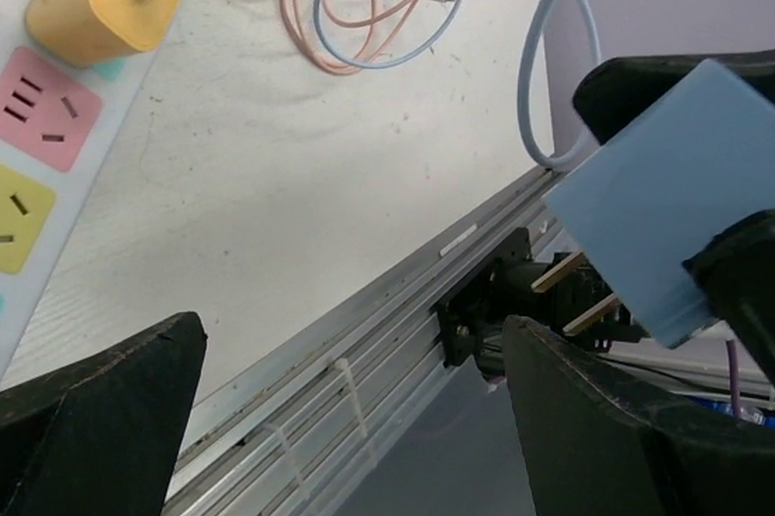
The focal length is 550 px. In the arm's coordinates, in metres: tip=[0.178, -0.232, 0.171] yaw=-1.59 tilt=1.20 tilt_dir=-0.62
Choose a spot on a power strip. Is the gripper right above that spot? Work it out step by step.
Power strip: at (26, 125)
Where the gripper would land: (350, 327)
Gap right in the image ≈ -0.029 m
Gap up in the image ≈ 0.066 m
Image right, in the arm's axes = (cos(yaw), sin(yaw)) = (cos(-1.59), sin(-1.59)) = (-0.019, -1.000)
Image up, in the arm's axes = (-sin(yaw), cos(yaw)) = (1.000, -0.019)
Move = gap right · image right + gap up · image up = -0.029 · (-0.019, -1.000) + 0.066 · (1.000, -0.019) = (0.067, 0.028) m
Goal = tip + move = (0.178, -0.232) + (0.067, 0.028) = (0.245, -0.204) m
Length of the move = √(0.067² + 0.028²) = 0.073 m
Lined up (within 0.02 m)? 0.073 ≥ 0.02, so no
